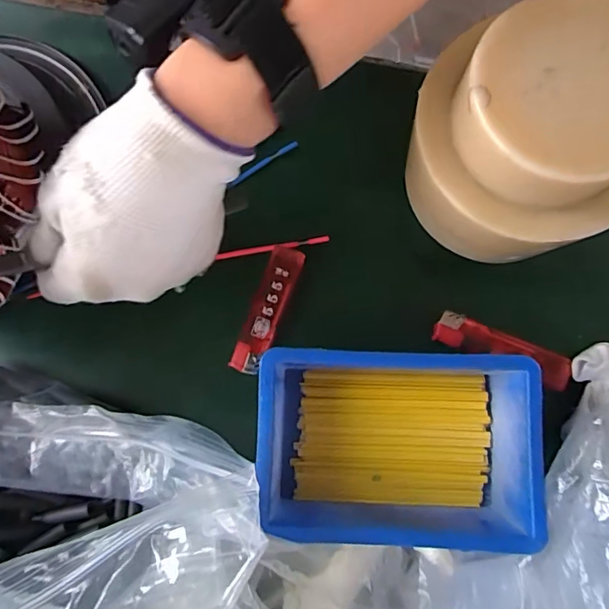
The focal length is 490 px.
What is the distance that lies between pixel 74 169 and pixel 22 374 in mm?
171

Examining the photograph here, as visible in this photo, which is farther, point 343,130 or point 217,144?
point 343,130

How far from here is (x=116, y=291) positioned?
0.717 ft

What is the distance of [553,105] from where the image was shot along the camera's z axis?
19.7cm

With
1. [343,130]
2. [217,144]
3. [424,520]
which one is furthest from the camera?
[343,130]

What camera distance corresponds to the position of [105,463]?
10.71 inches

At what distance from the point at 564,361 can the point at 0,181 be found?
351mm

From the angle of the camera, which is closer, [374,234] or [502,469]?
[502,469]

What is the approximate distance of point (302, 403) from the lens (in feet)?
0.964

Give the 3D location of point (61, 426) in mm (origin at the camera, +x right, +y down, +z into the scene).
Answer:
(-138, 69, 276)

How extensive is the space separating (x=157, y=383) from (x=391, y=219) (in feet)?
0.641

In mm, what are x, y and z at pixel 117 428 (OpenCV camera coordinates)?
(-104, 69, 272)

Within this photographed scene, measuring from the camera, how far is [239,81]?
182 millimetres

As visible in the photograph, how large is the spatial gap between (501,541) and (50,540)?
246 mm

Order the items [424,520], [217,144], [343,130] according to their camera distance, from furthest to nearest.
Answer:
[343,130] → [424,520] → [217,144]

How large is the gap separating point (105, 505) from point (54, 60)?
11.63 inches

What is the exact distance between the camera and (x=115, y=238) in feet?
0.663

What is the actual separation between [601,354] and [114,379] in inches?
11.72

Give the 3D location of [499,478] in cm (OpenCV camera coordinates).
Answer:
(11.2, 10.0, 28.1)

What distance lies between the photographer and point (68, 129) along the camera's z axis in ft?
1.109

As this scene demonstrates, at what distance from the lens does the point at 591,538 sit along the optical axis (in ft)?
0.672

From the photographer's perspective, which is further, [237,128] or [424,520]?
[424,520]

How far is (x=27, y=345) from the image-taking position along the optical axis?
32.0cm
